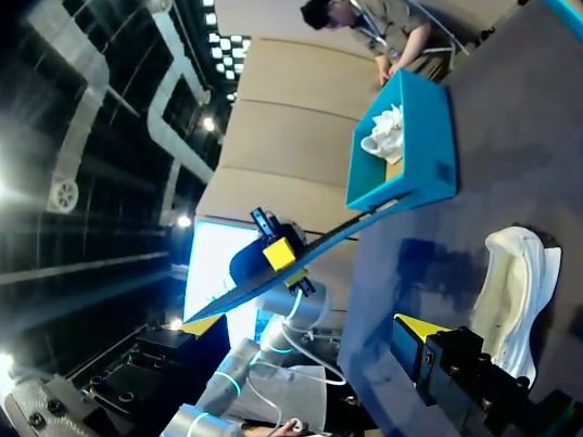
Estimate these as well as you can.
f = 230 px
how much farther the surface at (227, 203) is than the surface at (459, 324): 1.8 meters
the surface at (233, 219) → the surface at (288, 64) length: 1.8 meters
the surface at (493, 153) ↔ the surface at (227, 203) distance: 2.0 meters
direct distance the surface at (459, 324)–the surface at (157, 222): 6.1 meters
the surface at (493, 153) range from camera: 0.3 meters
